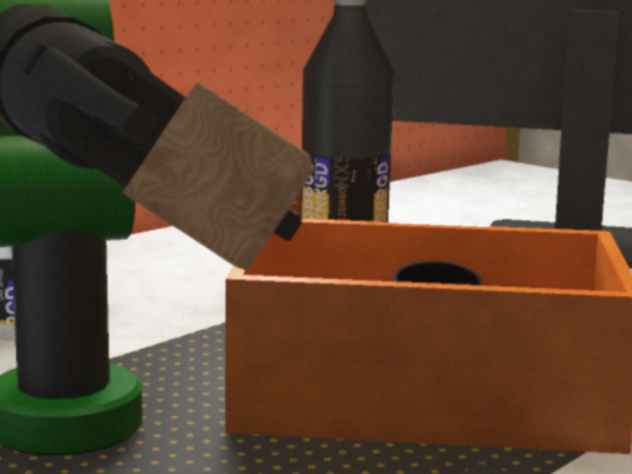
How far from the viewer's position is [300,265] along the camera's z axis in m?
1.124

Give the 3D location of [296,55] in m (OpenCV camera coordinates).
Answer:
(-0.025, -0.239, 1.708)

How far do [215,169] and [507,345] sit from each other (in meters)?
0.491

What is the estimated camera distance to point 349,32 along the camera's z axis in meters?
1.211

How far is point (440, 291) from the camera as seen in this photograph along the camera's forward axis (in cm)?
92.2

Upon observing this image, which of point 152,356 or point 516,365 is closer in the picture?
point 516,365

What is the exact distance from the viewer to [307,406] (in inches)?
37.47

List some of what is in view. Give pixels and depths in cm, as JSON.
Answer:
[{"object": "monitor", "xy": [573, 52], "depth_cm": 146.1}, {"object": "cube", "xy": [220, 177], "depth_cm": 48.0}]

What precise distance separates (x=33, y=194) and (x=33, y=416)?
15.8 cm

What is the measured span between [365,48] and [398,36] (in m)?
0.328

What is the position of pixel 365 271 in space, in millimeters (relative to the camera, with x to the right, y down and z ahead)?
(43, 30, 1120)

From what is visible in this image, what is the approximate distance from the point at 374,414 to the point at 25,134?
389 millimetres

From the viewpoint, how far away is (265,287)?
93.3 centimetres

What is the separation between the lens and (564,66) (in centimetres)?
149.3

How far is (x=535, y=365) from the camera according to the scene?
36.53 inches

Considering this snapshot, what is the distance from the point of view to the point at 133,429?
0.948m
